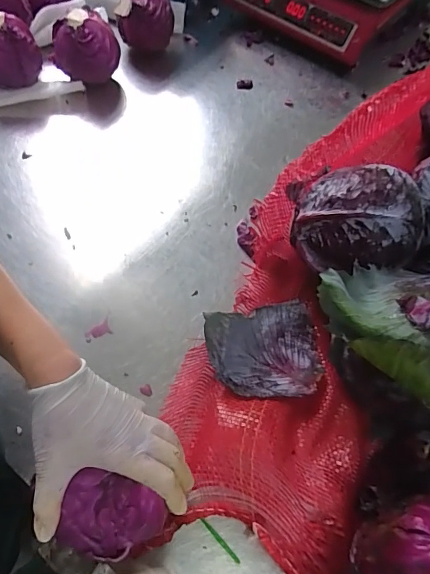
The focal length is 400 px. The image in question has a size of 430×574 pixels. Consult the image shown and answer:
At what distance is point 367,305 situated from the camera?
0.380 m

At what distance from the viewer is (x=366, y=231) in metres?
0.413

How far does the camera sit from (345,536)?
345 millimetres

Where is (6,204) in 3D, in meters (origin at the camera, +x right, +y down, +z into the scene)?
(-0.296, -0.109, 0.530)

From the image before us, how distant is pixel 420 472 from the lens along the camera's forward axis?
0.370 meters

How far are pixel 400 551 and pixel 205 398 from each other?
205mm

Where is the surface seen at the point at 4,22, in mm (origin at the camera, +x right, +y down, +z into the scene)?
(-308, -369, 559)

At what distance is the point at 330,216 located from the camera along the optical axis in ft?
1.404

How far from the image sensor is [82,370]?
285mm

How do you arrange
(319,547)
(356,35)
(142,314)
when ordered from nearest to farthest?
(319,547), (142,314), (356,35)

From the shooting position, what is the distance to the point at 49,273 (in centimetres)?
49.0

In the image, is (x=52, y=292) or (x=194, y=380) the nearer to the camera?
(x=194, y=380)

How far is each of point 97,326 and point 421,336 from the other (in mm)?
321

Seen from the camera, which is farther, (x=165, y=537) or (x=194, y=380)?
(x=194, y=380)

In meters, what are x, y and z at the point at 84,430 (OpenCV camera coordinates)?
(-0.097, 0.105, 0.270)

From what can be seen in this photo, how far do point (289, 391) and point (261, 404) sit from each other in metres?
0.036

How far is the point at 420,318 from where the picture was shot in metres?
0.340

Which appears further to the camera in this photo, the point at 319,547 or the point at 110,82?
the point at 110,82

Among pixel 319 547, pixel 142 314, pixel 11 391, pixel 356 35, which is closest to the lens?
pixel 319 547

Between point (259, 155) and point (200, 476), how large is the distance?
448mm

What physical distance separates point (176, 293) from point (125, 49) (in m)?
0.480

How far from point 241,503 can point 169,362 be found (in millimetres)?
161

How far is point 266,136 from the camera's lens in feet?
2.088
